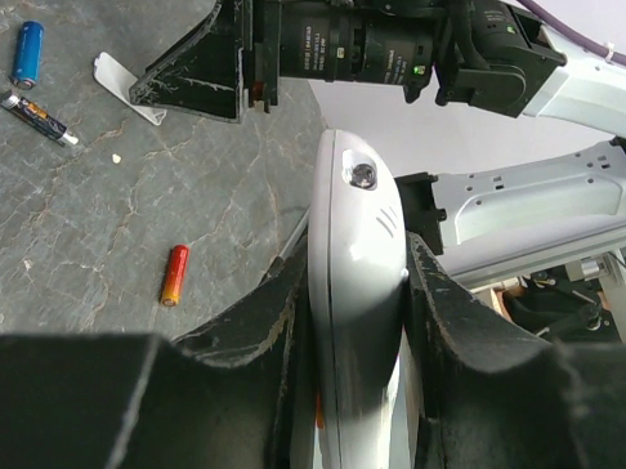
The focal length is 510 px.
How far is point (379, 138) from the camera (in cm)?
82.3
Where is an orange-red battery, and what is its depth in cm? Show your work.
Location: (174, 280)
Opposite edges: (169, 305), (181, 244)
Apparent span = √((181 - 169)² + (305 - 244)²) = 62 px
Actual span ≈ 4.3 cm
Distance from the camera = focal length × actual span / apparent span = 510 × 4.3 / 62 = 35.4 cm
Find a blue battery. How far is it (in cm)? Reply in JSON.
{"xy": [28, 48], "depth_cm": 28.0}
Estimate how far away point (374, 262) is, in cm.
9.2
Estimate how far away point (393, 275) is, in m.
0.096
